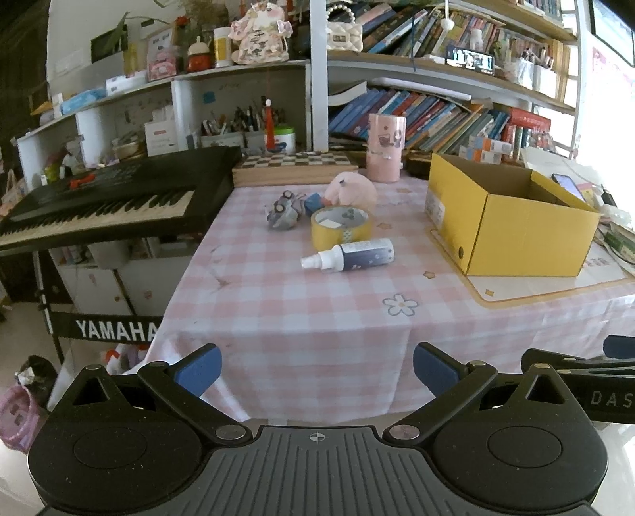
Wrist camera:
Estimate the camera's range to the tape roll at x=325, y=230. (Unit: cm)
That's 39.1 cm.
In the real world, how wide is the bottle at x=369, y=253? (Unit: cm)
Best guess: 3.3 cm.
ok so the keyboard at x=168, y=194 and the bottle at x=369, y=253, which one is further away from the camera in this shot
That's the keyboard.
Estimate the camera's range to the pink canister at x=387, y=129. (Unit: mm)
Maybe 606 mm.
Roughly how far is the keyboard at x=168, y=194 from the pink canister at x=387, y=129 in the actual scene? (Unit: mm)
Roughly 514 mm in a straight line.
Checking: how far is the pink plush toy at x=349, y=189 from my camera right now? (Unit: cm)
It's 43.6 cm away.
